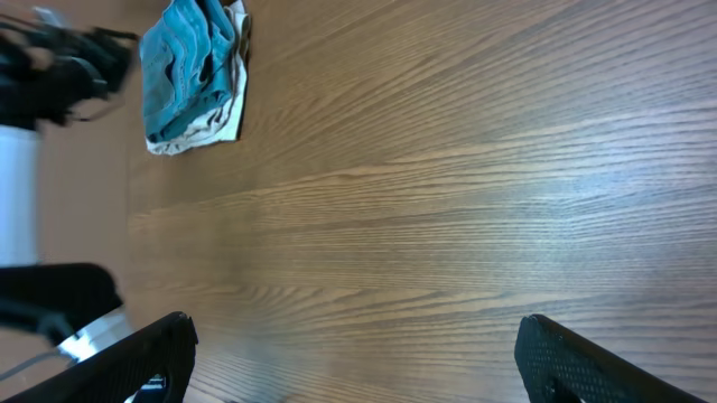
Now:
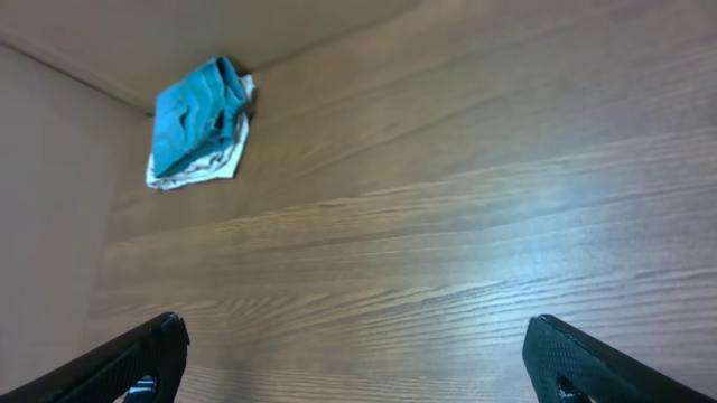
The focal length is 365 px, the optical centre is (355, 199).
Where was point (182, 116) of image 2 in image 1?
[167, 68]
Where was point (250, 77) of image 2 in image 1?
[240, 3]
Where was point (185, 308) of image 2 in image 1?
[210, 291]
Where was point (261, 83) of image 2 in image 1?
[253, 8]
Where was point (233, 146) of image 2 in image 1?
[232, 99]
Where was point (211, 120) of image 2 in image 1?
[196, 71]
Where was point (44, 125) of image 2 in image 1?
hidden
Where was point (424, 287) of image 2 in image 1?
[480, 292]
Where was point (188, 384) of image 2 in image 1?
[224, 370]
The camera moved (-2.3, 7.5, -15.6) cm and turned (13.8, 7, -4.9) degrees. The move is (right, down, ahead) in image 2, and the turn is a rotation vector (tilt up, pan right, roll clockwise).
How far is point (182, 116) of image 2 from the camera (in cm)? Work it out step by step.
In image 1: (167, 68)
Lens distortion: small
With the camera's turn undone = (167, 68) rotated by (-13.8, -7, 4.9) degrees = (129, 138)
Parallax in x = 129 − 182 = -53 px
Pixels from centre = 129 − 355 = -226 px
Depth = (focal length × move right − pixels from centre × move ahead) ÷ parallax = (365 × (-2.3) − (-226) × (-15.6)) ÷ (-53) = (-839.5 − 3525.6) ÷ (-53) = -4365.1 ÷ (-53) = 82.4 cm
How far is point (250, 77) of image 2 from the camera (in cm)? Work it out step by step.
In image 1: (240, 3)
Lens distortion: small
With the camera's turn undone = (240, 3) rotated by (-13.8, -7, 4.9) degrees = (216, 89)
Parallax in x = 216 − 250 = -34 px
Pixels from centre = 216 − 355 = -139 px
Depth = (focal length × move right − pixels from centre × move ahead) ÷ parallax = (365 × (-2.3) − (-139) × (-15.6)) ÷ (-34) = (-839.5 − 2168.4) ÷ (-34) = -3007.9 ÷ (-34) = 88.5 cm
